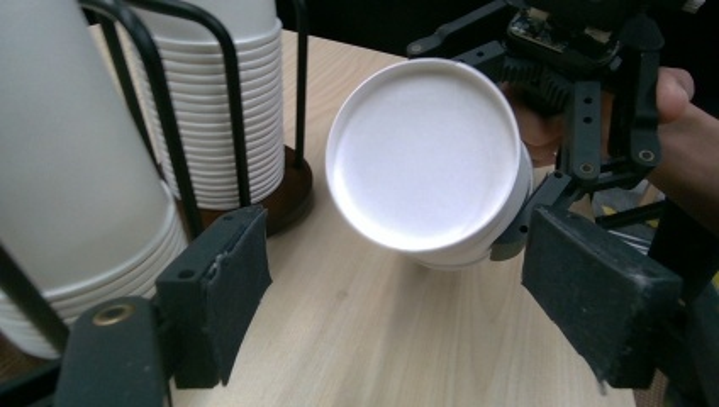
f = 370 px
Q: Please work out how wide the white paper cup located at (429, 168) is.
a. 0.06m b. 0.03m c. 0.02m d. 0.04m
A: a.
